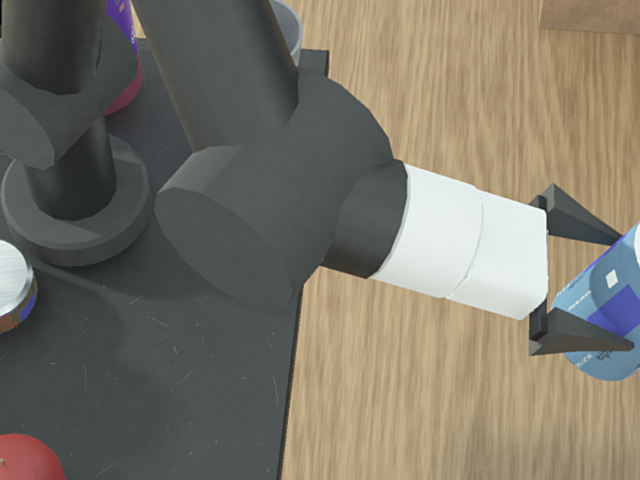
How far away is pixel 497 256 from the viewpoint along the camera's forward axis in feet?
3.316

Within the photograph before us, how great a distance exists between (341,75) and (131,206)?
100.7 centimetres

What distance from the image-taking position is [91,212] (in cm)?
144.1

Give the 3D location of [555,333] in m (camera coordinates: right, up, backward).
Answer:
(0.144, -0.057, -1.004)

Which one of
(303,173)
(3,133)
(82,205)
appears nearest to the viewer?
(303,173)

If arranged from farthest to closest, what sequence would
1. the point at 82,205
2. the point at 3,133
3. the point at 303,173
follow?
the point at 82,205
the point at 3,133
the point at 303,173

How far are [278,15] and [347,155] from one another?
1.854 feet

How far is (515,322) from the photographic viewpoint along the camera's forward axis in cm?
218.1

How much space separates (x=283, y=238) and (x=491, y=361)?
1253 mm

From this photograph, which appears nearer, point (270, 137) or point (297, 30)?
point (270, 137)

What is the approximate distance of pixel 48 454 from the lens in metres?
1.291

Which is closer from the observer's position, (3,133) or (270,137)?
(270,137)

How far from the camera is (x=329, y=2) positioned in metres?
2.494

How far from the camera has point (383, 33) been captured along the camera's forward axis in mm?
2459

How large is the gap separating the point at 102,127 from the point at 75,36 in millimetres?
171

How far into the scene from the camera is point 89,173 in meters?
1.399

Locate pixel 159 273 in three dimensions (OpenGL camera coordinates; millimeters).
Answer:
(-142, -30, -1454)

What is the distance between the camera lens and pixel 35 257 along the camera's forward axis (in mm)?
1460

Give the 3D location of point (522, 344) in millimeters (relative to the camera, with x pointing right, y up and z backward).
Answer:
(267, -138, -2163)

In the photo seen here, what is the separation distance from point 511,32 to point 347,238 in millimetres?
1544

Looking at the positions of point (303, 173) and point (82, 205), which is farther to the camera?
point (82, 205)

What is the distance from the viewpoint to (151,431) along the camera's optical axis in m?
1.368

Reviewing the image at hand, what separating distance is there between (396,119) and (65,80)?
114.1cm
